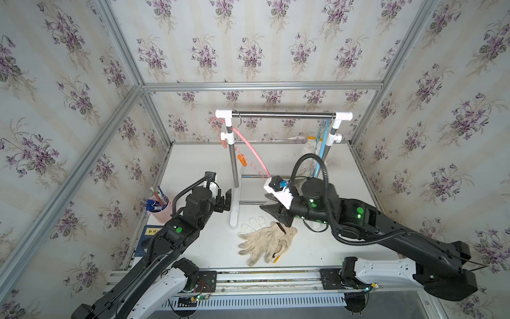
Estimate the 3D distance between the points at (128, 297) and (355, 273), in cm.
63.9
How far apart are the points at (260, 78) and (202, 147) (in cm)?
57.8
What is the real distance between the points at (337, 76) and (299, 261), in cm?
88.4
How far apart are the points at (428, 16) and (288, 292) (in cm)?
117.6
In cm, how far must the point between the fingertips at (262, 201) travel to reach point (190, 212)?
21.2
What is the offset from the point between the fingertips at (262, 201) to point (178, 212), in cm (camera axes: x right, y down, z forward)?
-24.7, 2.5, -3.5
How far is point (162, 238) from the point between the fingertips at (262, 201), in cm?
29.0
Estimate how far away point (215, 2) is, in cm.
74.0
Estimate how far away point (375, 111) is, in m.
1.073
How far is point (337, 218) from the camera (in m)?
0.452
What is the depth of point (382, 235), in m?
0.413
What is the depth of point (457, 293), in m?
0.418
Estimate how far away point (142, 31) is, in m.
0.794
